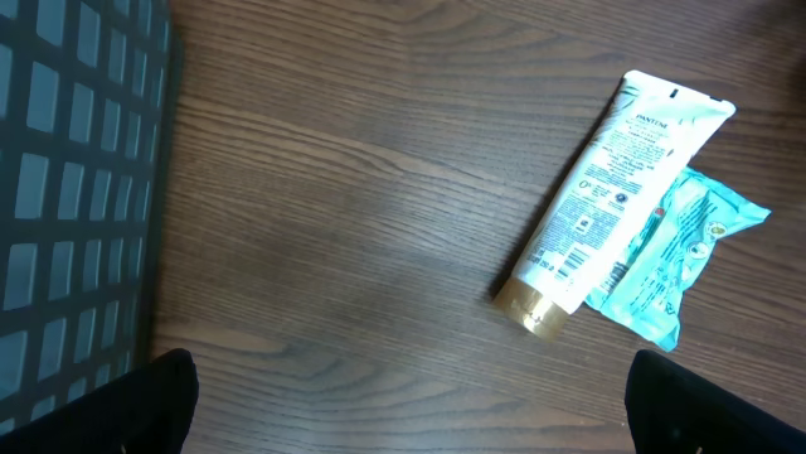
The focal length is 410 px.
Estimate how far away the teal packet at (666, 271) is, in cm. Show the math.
Real size: about 11.8 cm
Endpoints: (627, 327), (726, 187)
Apparent size = sqrt((726 - 627)^2 + (327 - 187)^2) = 171 px
Depth = focal length * real size / apparent size = 410 * 11.8 / 171 = 28.3 cm
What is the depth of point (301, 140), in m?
0.309
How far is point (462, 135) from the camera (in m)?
0.314
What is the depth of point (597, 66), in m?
0.319
